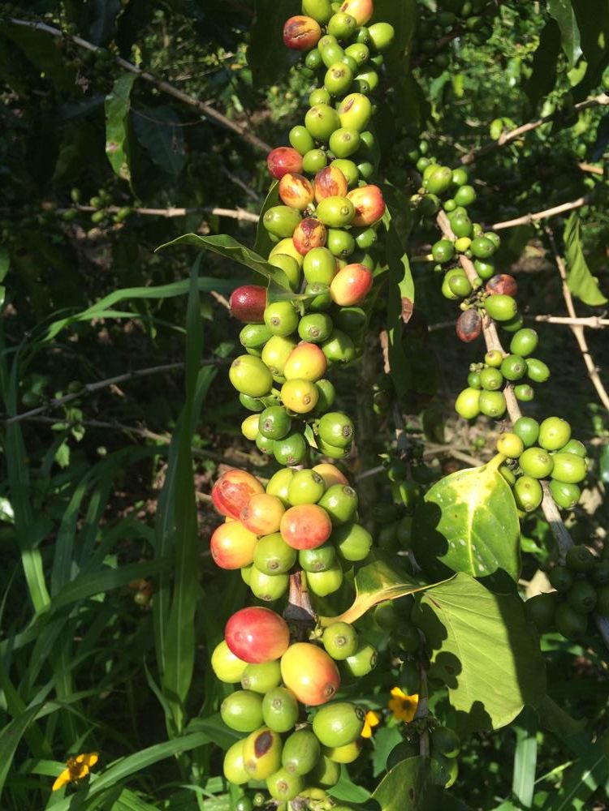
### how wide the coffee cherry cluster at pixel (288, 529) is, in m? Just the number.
0.039

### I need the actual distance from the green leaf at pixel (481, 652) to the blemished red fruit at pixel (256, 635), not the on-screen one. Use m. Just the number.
0.066

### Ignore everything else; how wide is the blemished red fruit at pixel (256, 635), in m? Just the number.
0.016

